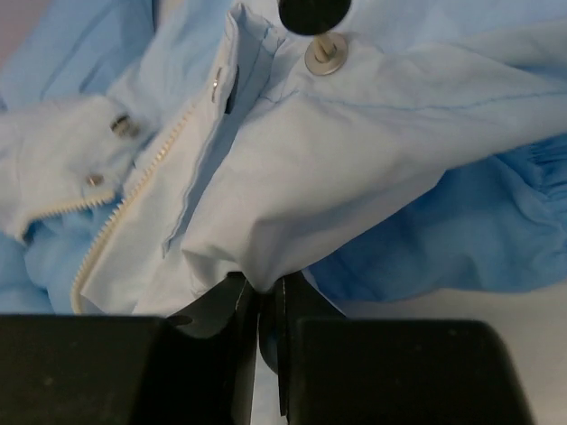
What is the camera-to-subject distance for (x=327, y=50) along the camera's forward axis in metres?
0.146

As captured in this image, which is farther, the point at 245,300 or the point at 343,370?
the point at 245,300

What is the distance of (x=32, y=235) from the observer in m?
0.248

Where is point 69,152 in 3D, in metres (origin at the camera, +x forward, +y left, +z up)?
(0.240, 0.145, 0.041)

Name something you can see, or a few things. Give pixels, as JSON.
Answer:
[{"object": "cream toothed zipper strip", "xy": [123, 208]}]

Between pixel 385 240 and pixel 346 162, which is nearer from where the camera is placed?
pixel 346 162

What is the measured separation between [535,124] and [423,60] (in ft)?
0.147

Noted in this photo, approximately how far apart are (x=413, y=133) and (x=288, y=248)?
0.184 feet

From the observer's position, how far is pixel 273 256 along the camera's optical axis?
110 mm

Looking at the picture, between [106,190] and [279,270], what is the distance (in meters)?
0.158

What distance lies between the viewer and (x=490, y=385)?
0.030m

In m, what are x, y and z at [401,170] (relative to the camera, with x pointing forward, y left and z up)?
(0.115, -0.038, 0.014)

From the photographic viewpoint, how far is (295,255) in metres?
0.114

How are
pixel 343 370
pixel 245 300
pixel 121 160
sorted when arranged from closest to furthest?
pixel 343 370
pixel 245 300
pixel 121 160

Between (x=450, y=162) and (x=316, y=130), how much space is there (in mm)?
46

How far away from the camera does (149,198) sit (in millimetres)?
183

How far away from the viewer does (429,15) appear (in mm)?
170

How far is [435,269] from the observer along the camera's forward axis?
0.151 meters
